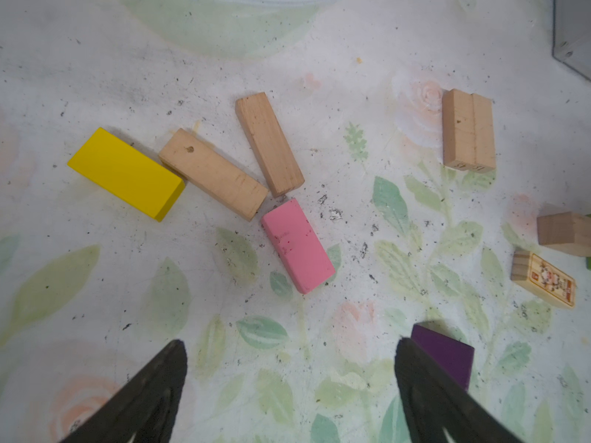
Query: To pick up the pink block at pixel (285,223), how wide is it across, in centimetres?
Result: Side to side, the width of the pink block at pixel (285,223) is about 3.0cm.
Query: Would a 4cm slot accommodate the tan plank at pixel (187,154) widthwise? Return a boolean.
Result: True
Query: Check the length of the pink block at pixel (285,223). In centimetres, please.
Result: The estimate for the length of the pink block at pixel (285,223) is 6.0cm.
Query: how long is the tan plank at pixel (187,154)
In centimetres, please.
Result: End to end, the tan plank at pixel (187,154) spans about 7.5cm.
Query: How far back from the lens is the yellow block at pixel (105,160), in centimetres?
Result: The photo places the yellow block at pixel (105,160) at a depth of 16.0cm.
